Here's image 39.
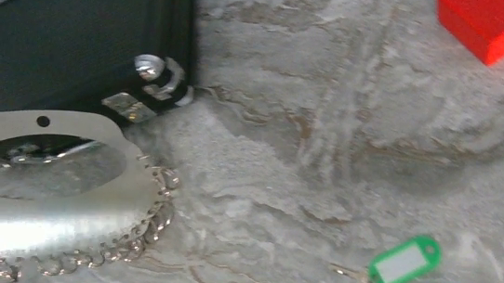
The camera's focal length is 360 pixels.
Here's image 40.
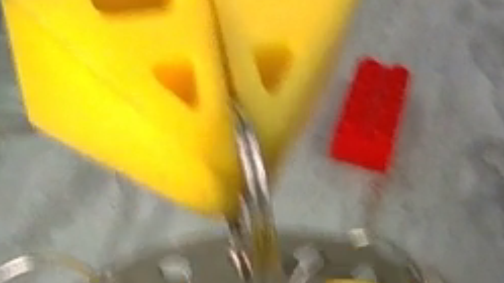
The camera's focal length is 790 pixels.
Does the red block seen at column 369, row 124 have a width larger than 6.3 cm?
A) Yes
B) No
B)
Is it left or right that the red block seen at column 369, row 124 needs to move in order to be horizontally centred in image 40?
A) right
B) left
B)
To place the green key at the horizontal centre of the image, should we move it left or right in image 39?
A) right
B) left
B)
